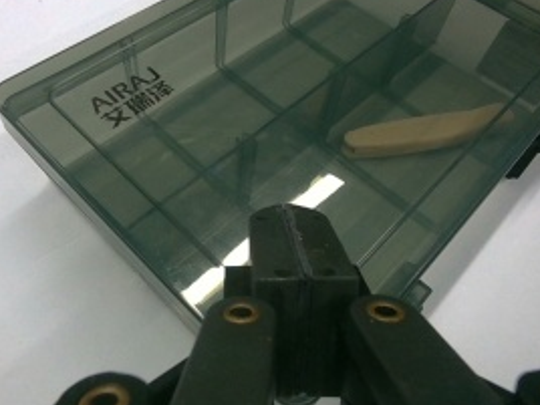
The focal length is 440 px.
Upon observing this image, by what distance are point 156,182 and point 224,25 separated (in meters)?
0.08

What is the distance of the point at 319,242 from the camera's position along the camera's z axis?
9.2cm

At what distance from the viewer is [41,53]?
210 millimetres

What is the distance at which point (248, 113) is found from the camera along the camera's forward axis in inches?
7.94

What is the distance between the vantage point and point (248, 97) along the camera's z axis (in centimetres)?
20.7

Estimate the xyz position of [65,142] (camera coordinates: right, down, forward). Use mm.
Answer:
(-80, -24, 168)

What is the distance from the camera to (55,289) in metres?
0.15

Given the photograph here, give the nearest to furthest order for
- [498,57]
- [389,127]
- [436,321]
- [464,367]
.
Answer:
[464,367] < [436,321] < [389,127] < [498,57]

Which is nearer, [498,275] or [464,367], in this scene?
[464,367]

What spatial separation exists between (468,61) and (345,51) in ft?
0.20

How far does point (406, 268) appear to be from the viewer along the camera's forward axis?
0.343ft

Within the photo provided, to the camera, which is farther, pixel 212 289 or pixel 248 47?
pixel 248 47

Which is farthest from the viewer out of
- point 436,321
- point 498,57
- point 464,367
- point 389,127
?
point 498,57

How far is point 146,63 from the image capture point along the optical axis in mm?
177

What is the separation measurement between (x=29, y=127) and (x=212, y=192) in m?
0.07

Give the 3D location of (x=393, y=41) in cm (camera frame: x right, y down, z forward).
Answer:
(5.2, -6.8, 18.7)

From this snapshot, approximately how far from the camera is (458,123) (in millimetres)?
199

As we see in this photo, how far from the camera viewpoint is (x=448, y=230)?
13.3cm

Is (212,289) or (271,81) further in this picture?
(271,81)

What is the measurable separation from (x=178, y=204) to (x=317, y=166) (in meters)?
0.06

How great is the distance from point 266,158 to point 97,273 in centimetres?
7.5

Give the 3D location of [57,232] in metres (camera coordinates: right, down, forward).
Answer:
(-0.081, 0.011, 0.162)
